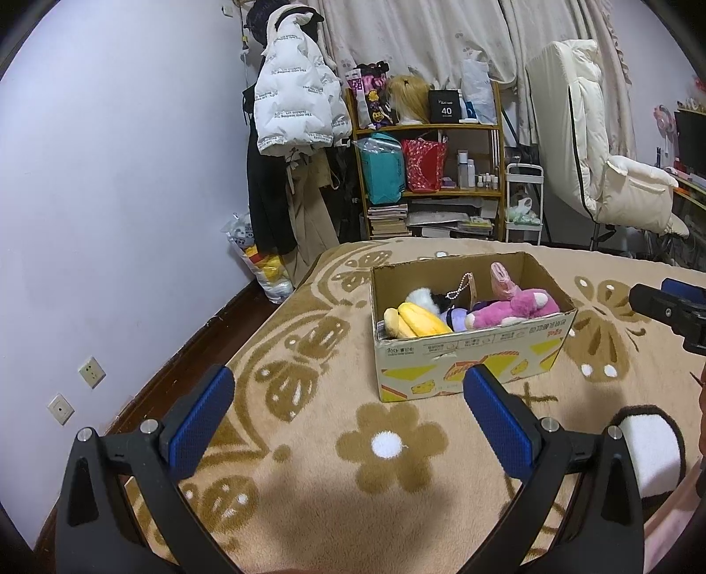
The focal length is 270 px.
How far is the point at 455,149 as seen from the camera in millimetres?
1205

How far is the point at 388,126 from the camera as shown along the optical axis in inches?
42.31

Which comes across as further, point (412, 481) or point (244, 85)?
point (244, 85)

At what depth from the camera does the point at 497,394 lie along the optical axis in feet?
0.263

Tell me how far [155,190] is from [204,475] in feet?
3.361

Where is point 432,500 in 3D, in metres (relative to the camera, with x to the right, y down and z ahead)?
(0.080, 0.202, 0.193)

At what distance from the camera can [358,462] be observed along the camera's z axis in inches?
9.55

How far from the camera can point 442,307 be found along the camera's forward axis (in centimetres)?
36.0

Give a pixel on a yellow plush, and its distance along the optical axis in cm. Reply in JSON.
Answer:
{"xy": [413, 322], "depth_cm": 26.8}

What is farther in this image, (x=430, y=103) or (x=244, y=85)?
(x=244, y=85)

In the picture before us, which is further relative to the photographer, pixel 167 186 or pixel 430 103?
pixel 430 103

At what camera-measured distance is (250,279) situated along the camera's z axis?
140.4 cm

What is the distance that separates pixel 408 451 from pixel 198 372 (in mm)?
1092

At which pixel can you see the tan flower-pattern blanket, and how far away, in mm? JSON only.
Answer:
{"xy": [397, 446], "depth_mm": 254}

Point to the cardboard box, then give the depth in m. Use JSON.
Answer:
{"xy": [472, 340], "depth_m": 0.246}

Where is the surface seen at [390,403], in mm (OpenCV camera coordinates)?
(50, 140, 309)

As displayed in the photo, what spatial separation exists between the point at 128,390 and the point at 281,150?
1.093 m

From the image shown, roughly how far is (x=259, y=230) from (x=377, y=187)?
56.6 centimetres

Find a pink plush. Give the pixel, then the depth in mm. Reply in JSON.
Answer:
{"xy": [512, 307], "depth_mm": 253}

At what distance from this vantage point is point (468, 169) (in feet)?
3.758

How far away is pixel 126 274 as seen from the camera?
29.42 inches
